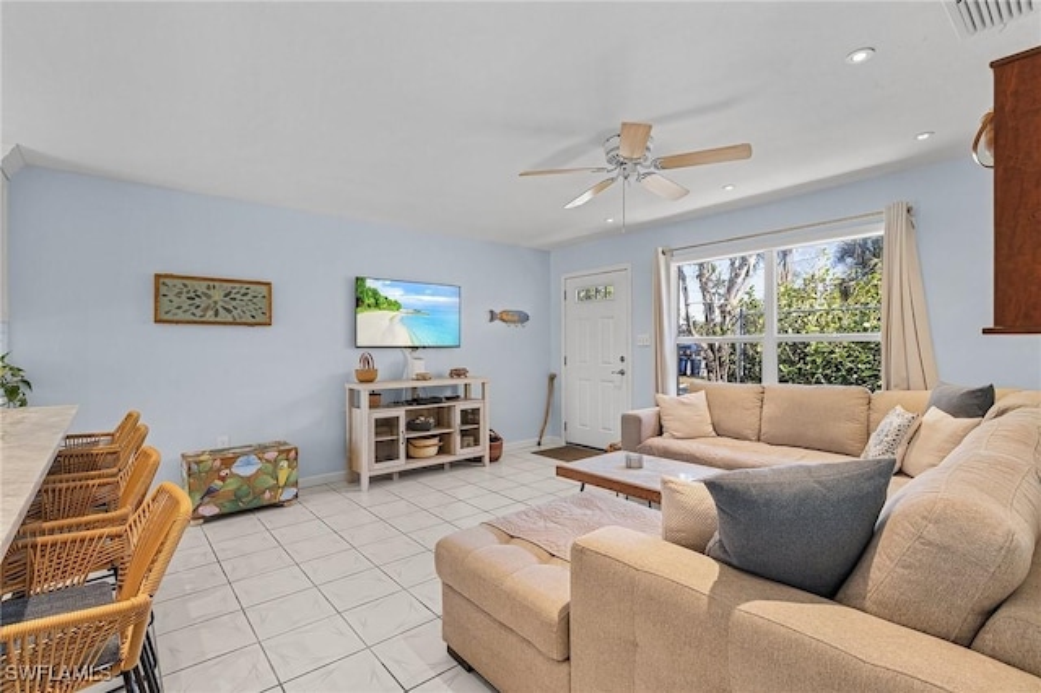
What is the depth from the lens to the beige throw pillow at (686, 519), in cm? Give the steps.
Edge pixels: (693, 480), (693, 551)
Actual size across the view ≈ 19.3 cm
Size in the image = 551 − 480 = 71 px
Focal length ≈ 500 px
Distance from the camera = focal length × actual size ÷ size in the image = 500 × 19.3 ÷ 71 = 135.9 cm
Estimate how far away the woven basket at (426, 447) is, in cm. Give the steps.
Edge pixels: (406, 447), (440, 445)
Actual size across the view ≈ 31.4 cm
Size in the image = √((440 − 406)² + (447 − 445)²) = 34 px
Distance from the camera = focal length × actual size ÷ size in the image = 500 × 31.4 ÷ 34 = 461.8 cm
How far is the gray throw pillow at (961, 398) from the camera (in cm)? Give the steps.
Edge pixels: (928, 399), (994, 401)
Actual size across the view ≈ 36.2 cm
Size in the image = √((994 − 928)² + (401 − 399)²) = 66 px
Distance from the camera = focal length × actual size ÷ size in the image = 500 × 36.2 ÷ 66 = 274.2 cm
